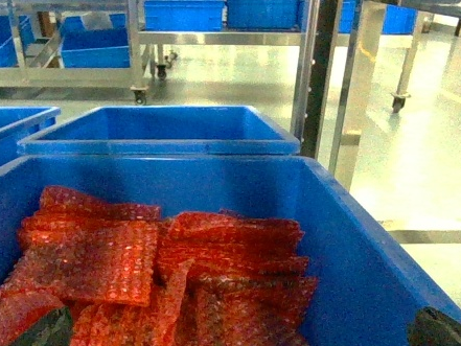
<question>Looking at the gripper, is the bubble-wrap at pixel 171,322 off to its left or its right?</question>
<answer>Left.</answer>
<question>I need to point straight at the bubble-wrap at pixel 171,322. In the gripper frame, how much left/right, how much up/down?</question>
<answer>Left 3.2 cm; down 15.3 cm.</answer>
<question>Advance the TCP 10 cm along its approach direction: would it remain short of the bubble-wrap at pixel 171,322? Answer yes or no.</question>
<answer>Yes.</answer>
